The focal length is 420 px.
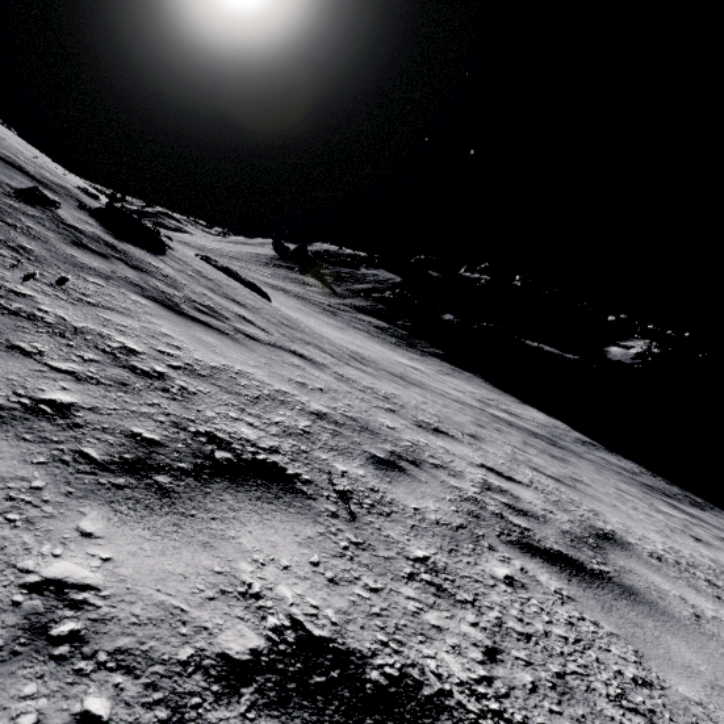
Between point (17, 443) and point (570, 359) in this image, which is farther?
point (570, 359)

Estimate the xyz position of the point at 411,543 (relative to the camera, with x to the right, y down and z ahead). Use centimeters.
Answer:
(25, 92, 216)

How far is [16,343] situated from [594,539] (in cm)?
469

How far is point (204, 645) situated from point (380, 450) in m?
2.40

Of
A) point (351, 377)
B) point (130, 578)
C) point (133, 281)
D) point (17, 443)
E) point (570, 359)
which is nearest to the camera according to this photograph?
point (130, 578)

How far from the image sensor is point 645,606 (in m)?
2.93

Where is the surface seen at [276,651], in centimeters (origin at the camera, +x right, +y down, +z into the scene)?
(-24, 79, 115)

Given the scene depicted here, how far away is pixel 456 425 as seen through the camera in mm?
7383

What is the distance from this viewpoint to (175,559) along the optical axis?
126 cm

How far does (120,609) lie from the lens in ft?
3.34

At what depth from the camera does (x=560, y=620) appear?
7.00 feet

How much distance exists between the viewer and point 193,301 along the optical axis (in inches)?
214

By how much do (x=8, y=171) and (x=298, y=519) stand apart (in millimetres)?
6719

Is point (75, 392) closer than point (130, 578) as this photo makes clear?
No

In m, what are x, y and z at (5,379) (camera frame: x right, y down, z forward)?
(-1.47, 0.07, 1.65)

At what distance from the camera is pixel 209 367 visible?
10.3ft

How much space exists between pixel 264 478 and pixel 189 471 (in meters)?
0.38

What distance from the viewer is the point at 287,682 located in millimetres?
1074

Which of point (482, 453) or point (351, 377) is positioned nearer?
point (482, 453)

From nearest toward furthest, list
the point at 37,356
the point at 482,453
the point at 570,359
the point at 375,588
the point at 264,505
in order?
the point at 375,588 → the point at 264,505 → the point at 37,356 → the point at 482,453 → the point at 570,359

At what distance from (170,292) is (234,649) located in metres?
4.83

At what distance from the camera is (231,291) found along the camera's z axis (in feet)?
26.5

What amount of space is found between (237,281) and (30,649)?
1016 centimetres
